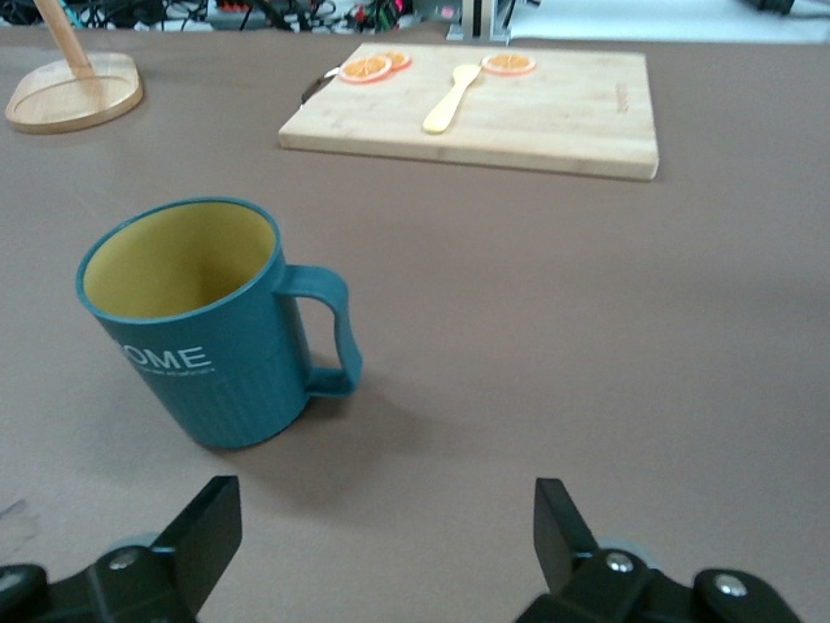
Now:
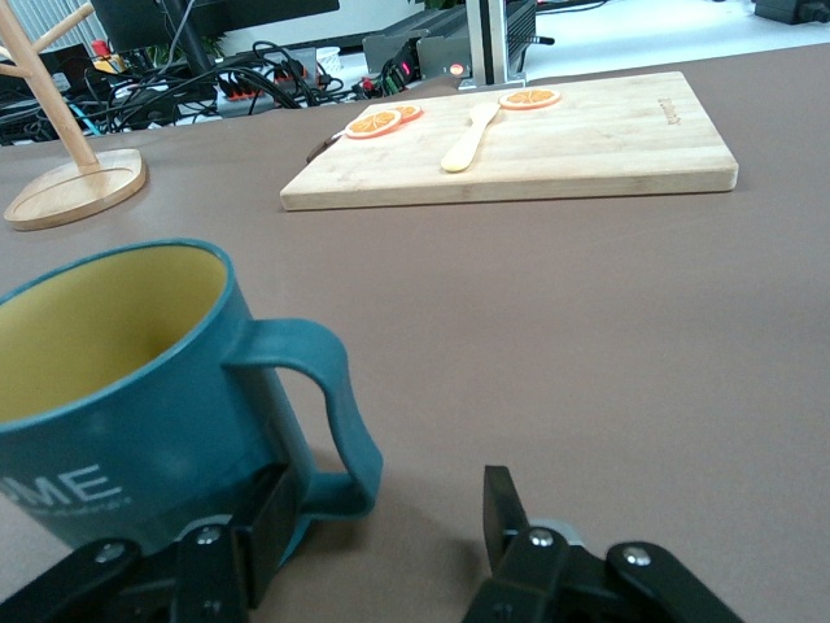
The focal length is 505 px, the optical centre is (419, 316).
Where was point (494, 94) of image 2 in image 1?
[478, 51]
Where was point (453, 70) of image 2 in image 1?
[444, 13]
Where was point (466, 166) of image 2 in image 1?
[444, 129]
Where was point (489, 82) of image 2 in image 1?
[476, 34]
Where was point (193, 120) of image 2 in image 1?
[182, 25]
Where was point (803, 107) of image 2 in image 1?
[730, 108]
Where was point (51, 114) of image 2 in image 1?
[43, 11]
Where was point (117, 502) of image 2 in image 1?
[206, 370]
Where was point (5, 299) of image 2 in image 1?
[115, 232]
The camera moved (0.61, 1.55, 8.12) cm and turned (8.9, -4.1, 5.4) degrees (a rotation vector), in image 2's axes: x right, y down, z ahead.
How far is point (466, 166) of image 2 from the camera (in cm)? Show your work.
Same point in image 1: (444, 129)
Lens distortion: small
Corrected for the turn = (444, 129) rotated by (-8.9, 4.1, -5.4) degrees = (465, 210)
Parallax in y = 210 - 166 = 44 px
Pixels from centre = 210 - 316 = -106 px
Depth = (focal length * move down - pixels from centre * move ahead) / parallax = (505 * 1.55 - (-106) * 8.12) / 44 = (782.75 - (-860.72)) / 44 = 1643.47 / 44 = 37.4 cm
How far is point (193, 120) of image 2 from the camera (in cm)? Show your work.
Same point in image 1: (182, 25)
Lens distortion: small
Corrected for the turn = (182, 25) rotated by (-8.9, 4.1, -5.4) degrees = (219, 147)
Parallax in y = 147 - 120 = 27 px
Pixels from centre = 147 - 316 = -169 px
Depth = (focal length * move down - pixels from centre * move ahead) / parallax = (505 * 1.55 - (-169) * 8.12) / 27 = (782.75 - (-1372.28)) / 27 = 2155.03 / 27 = 79.8 cm
